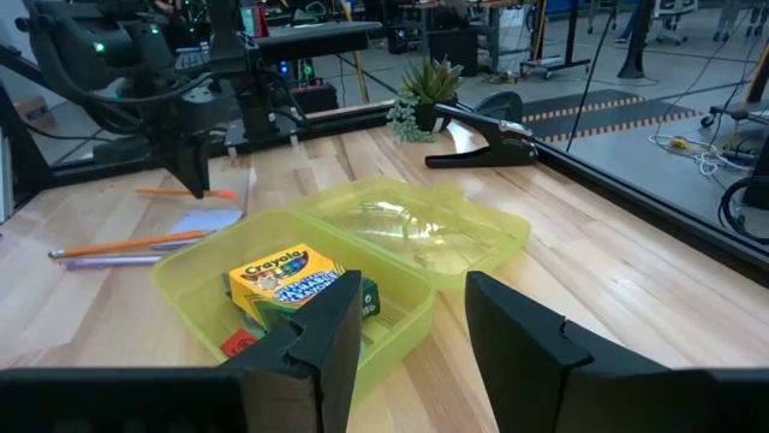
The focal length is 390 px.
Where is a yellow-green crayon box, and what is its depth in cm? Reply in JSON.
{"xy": [279, 282], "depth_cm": 29.9}
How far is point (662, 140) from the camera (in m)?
2.378
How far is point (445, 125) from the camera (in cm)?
63.2
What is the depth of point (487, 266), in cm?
32.6
